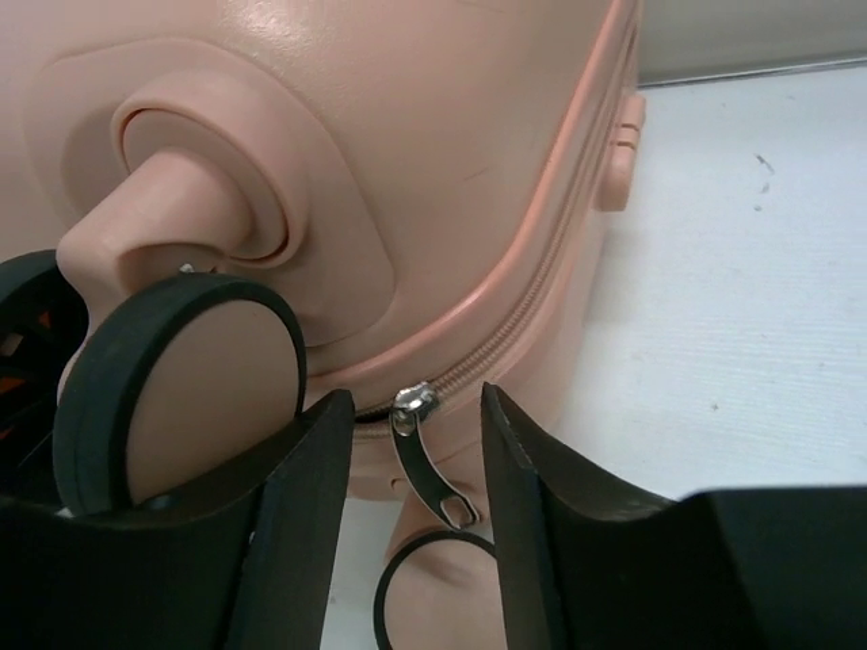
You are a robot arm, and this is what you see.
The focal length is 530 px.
[request] The zipper seen at <537, 289> left of the gripper? True or false?
[reply] False
[request] Along the approach direction, how far is the zipper seen at <537, 289> past the fingertips?
[reply] Around 1.8 inches to go.
